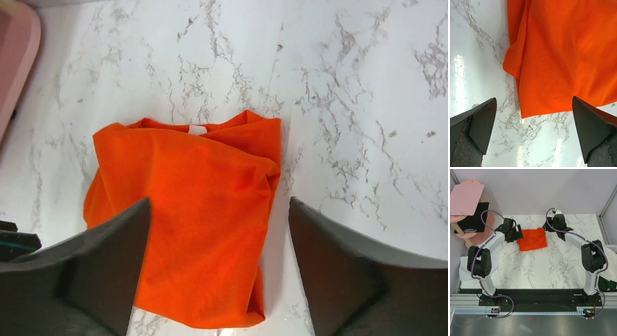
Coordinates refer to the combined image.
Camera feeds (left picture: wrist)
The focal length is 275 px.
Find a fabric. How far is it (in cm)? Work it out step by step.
Location: (189, 210)
Edges: (167, 317), (189, 125)
Apparent size = √((189 − 167)² + (317 − 125)²) = 193 px
Physical size ≈ 20.3 cm
Distance from the camera = focal length × physical size ÷ apparent size = 275 × 20.3 ÷ 193 = 28.9 cm
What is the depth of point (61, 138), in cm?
41.9
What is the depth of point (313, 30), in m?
0.291
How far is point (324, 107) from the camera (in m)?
0.272
